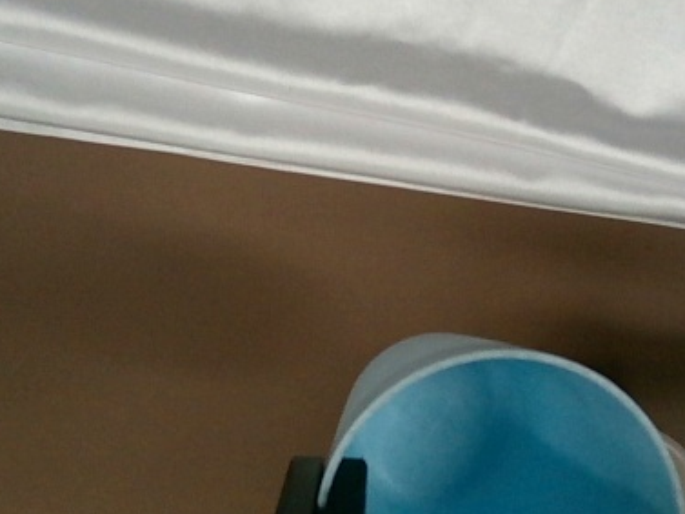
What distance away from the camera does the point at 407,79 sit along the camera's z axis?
1.135ft

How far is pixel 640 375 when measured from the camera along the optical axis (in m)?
0.382

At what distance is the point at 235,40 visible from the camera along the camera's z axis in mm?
345

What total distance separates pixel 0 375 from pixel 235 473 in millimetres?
140

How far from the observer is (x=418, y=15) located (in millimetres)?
342

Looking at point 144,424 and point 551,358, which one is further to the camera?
point 144,424

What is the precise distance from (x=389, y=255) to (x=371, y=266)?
1.1cm

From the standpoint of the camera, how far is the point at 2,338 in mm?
390

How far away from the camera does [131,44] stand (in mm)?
347

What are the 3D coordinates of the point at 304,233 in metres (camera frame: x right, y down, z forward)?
(-0.020, -0.012, 0.372)

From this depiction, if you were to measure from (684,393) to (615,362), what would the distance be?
44 millimetres

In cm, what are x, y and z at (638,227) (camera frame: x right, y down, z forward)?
(15.6, -1.5, 36.4)

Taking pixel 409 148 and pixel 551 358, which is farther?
pixel 409 148

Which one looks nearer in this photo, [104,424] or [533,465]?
[533,465]

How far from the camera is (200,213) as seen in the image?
1.219 ft

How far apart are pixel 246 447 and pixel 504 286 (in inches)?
6.69

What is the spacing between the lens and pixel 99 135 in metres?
0.362

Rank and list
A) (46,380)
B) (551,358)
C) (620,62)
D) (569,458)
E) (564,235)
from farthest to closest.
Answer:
(46,380) → (564,235) → (620,62) → (569,458) → (551,358)

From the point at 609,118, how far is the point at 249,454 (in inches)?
10.42

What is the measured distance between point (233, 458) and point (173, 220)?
0.139 metres

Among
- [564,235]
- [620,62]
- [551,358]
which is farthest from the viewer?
[564,235]

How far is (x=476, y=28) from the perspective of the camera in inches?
13.45

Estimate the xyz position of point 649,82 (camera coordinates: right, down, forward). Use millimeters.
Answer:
(153, -87, 342)
